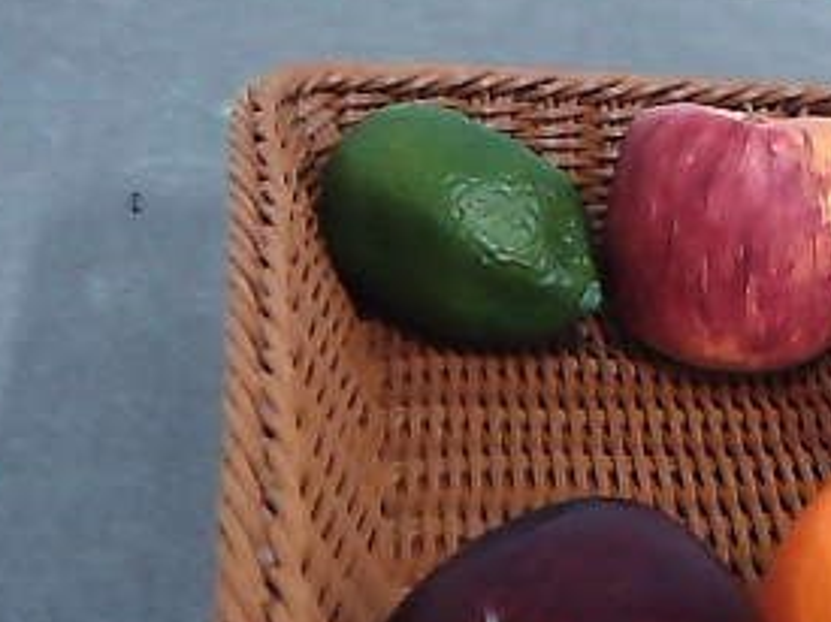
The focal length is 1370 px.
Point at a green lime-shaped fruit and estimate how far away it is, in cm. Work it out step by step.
Location: (457, 230)
Edge pixels: (328, 167), (598, 302)
Apparent span = sqrt((598 - 328)^2 + (302 - 167)^2) = 302 px
Real span ≈ 8.1 cm
Depth = focal length * real span / apparent span = 1370 * 8.1 / 302 = 36.7 cm
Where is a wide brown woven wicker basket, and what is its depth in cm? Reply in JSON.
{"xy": [376, 448], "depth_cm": 33.0}
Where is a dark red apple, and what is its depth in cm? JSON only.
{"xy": [596, 578], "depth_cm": 21.2}
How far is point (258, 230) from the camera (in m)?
0.31
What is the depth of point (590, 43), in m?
0.64
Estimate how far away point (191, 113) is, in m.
0.52
